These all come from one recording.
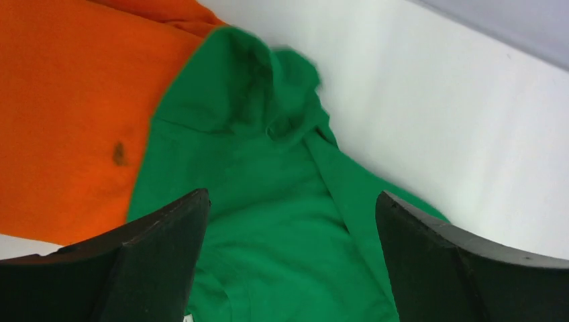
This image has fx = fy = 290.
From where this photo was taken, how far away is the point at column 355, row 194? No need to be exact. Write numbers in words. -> Thirty centimetres.
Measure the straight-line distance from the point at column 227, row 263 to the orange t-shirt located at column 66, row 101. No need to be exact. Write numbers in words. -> Twenty centimetres.
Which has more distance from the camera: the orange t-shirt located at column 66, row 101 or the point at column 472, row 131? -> The point at column 472, row 131.
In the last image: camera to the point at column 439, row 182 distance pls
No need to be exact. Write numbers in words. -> Thirty-two centimetres.
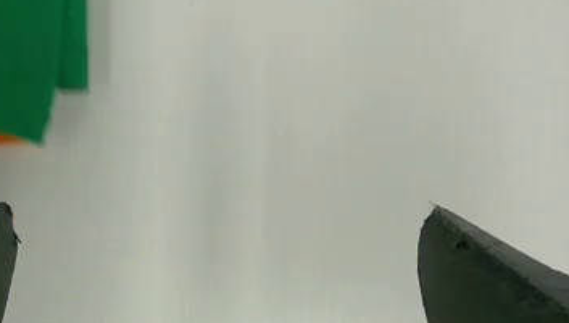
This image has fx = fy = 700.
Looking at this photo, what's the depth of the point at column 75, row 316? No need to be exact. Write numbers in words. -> Thirty-three centimetres.
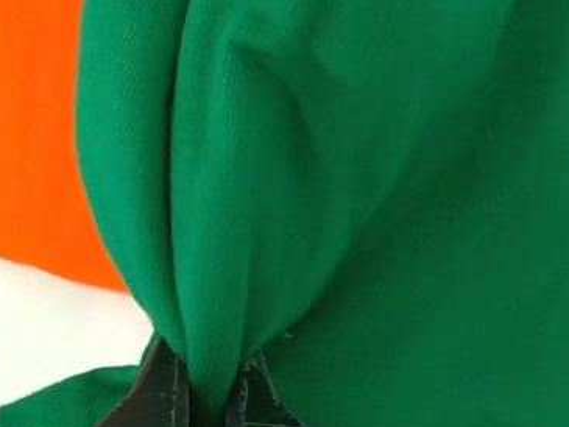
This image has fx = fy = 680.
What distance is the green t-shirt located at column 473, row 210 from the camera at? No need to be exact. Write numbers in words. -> Seventeen centimetres.
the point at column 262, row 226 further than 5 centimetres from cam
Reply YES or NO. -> YES.
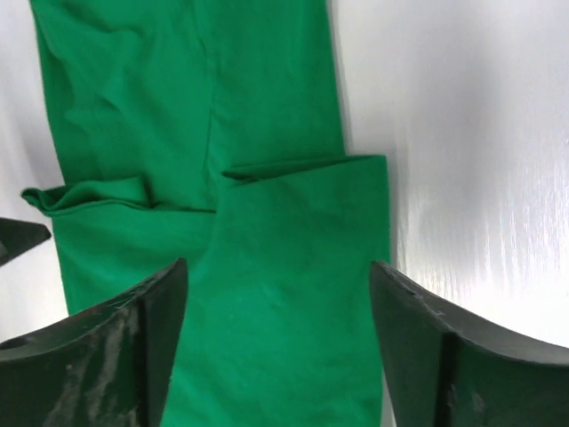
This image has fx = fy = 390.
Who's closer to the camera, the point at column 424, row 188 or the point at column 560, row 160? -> The point at column 560, row 160.
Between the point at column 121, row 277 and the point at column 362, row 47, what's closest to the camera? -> The point at column 362, row 47.
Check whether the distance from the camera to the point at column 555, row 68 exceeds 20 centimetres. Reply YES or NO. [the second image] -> YES.
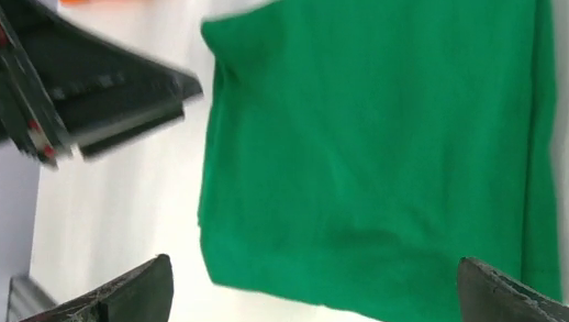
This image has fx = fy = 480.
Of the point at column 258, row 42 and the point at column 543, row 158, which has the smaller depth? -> The point at column 543, row 158.
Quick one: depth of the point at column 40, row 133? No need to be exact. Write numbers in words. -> Twenty-six centimetres.
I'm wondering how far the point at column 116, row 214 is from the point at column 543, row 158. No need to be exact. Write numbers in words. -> Forty-five centimetres.
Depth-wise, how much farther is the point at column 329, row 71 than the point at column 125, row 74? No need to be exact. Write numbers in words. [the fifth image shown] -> Five centimetres.
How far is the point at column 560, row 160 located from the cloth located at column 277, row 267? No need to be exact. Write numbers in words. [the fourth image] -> Fourteen centimetres.
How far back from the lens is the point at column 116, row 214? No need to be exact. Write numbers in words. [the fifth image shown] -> Fifty-four centimetres.
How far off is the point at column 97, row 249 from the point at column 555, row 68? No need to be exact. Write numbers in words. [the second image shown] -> Thirty centimetres.
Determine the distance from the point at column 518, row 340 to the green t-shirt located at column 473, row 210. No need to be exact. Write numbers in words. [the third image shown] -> Three centimetres.
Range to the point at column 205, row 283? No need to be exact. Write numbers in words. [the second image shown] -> Thirty-six centimetres.
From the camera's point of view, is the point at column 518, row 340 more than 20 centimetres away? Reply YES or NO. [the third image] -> NO.
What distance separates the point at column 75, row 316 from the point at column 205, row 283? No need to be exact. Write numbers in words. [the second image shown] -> Seven centimetres.
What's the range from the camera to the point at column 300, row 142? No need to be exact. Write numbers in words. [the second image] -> Thirty-nine centimetres.
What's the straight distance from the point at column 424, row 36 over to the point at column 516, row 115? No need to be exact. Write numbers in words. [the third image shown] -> Four centimetres.
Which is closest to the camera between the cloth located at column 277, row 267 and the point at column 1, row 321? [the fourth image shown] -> The cloth located at column 277, row 267.
